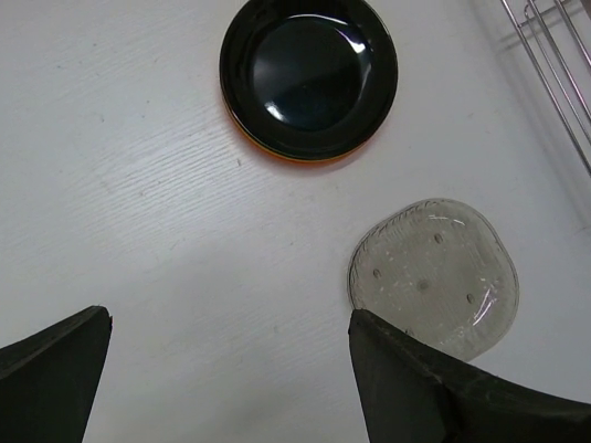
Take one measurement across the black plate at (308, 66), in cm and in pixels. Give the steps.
Real span ≈ 14.9 cm
Edge pixels: (221, 80), (397, 80)
Span in the image = 397 - 221 = 176 px
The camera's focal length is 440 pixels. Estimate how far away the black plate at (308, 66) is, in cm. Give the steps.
Distance = focal length · real span / span in the image = 440 · 14.9 / 176 = 37.2 cm
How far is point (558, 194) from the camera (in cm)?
39.8
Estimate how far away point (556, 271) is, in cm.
39.9
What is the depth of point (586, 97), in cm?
39.9
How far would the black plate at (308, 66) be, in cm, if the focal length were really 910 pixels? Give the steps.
Distance = focal length · real span / span in the image = 910 · 14.9 / 176 = 77.0 cm
